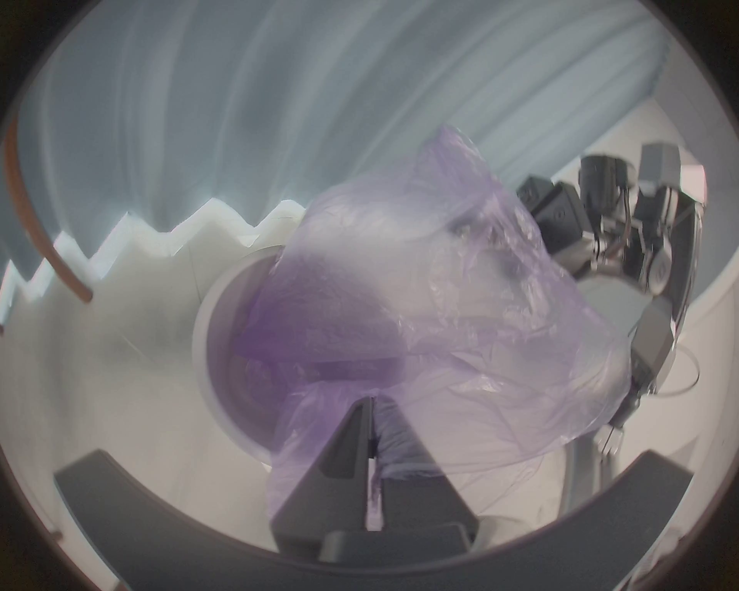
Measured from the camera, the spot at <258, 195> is 0.359 metres away.
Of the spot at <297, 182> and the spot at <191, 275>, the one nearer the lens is the spot at <191, 275>.
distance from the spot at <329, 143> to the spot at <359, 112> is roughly 0.100 metres
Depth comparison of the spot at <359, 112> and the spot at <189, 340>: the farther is the spot at <359, 112>.
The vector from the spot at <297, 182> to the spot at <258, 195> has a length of 0.152 metres.
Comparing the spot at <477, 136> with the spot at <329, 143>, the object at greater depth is the spot at <477, 136>.
